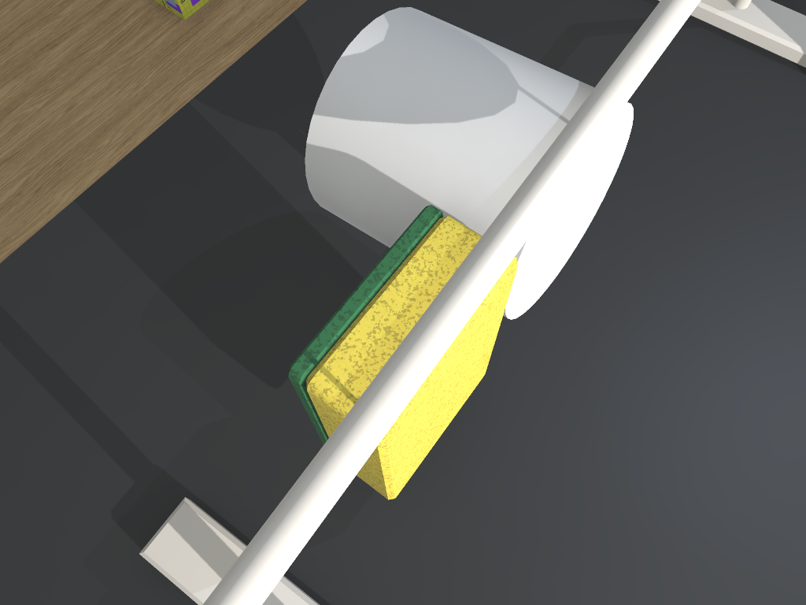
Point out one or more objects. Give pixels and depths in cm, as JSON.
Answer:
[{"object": "mug", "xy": [452, 139], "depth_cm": 22.4}]

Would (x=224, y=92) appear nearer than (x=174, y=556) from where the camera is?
No

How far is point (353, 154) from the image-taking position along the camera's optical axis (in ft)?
0.795

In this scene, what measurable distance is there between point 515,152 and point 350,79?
6.6 cm

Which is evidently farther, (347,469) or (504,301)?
(504,301)

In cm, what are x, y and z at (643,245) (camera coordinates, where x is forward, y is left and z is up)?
(37.5, -13.2, 3.1)

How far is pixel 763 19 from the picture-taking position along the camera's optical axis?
1.396 feet

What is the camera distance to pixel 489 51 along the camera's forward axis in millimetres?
240

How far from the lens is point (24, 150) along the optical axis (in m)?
1.442

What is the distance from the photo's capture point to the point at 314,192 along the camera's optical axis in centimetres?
26.9

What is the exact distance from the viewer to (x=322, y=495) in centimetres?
15.4

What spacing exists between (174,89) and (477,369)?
1.431m

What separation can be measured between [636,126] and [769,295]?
12.5cm

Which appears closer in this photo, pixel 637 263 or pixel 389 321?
pixel 389 321

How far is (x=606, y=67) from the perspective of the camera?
427 millimetres

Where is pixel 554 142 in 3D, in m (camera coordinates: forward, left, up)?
(0.195, -0.043, 0.046)

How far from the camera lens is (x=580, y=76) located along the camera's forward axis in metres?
0.425

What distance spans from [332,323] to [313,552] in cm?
15.5
